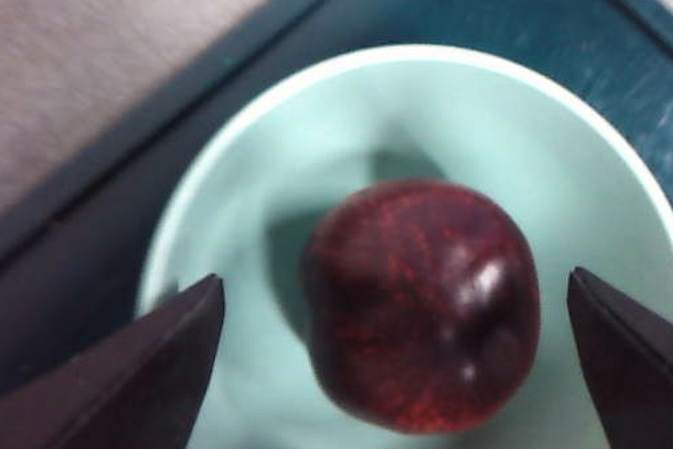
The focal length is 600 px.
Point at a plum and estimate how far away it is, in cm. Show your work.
Location: (423, 306)
Edge pixels: (410, 179), (434, 432)
Size in pixels = sqrt((434 - 410)^2 + (432 - 179)^2) = 254 px
Physical size ≈ 5.3 cm
Depth = focal length * physical size / size in pixels = 600 * 5.3 / 254 = 12.5 cm
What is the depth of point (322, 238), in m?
0.14
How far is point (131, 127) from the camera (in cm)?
18.2
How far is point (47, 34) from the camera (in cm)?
19.0
